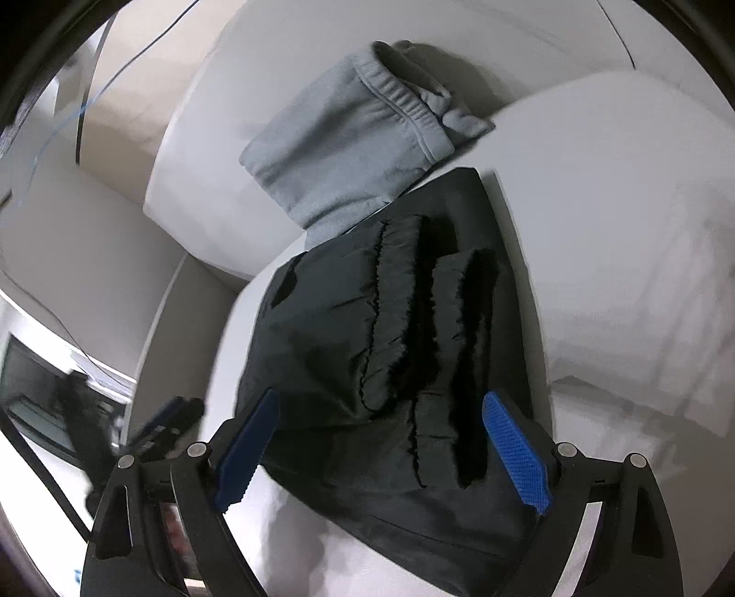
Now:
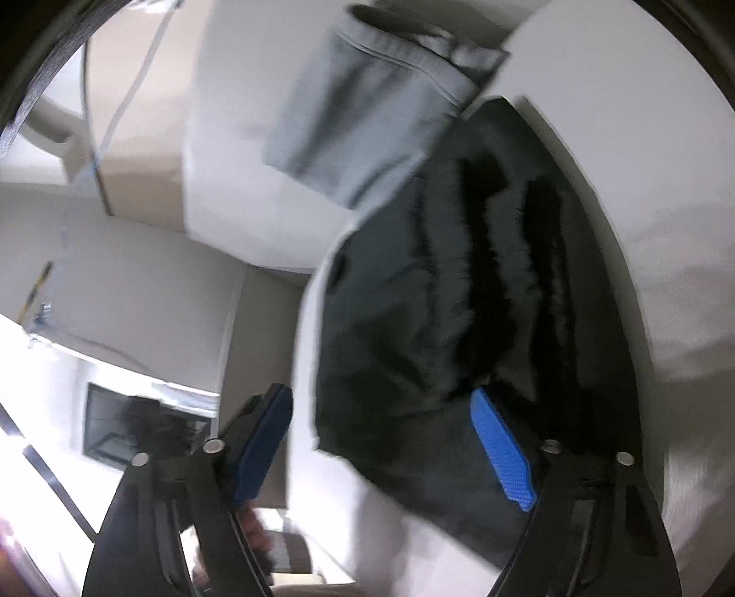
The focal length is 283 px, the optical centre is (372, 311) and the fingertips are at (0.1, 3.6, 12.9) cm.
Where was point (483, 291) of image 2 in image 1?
[418, 331]
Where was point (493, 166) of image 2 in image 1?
[448, 228]
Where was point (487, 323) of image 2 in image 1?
[418, 357]
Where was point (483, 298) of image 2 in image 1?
[418, 337]
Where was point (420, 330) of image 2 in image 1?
[355, 355]
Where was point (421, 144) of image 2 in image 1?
[388, 189]
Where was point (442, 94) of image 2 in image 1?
[422, 148]
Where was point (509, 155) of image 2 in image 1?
[465, 222]
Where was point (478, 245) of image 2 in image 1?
[420, 293]
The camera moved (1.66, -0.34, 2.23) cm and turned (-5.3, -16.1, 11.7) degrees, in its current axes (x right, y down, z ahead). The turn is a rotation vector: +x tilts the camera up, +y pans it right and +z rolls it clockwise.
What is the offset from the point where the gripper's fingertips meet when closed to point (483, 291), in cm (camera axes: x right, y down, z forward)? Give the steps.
Match in image 1: (418, 331)
Lens distortion: too large to triangulate
Depth ≈ 12.7 cm
Right of the camera ≈ 5.3 cm
Down from the camera ≈ -1.0 cm
From the fingertips = (right, down, depth) − fingertips = (5.3, -1.0, 12.7) − (0.1, 3.6, 12.9) = (5.2, -4.6, -0.2) cm
If I closed now, would that point be between the fingertips? no
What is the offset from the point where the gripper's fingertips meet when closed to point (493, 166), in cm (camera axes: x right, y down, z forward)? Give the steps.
Match in image 1: (448, 228)
Lens distortion: too large to triangulate
Depth ≈ 14.6 cm
Right of the camera ≈ 7.5 cm
Down from the camera ≈ -9.0 cm
From the fingertips = (right, down, depth) − fingertips = (7.5, -9.0, 14.6) − (0.1, 3.6, 12.9) = (7.4, -12.6, 1.7) cm
If I closed now, would that point be between the fingertips? no
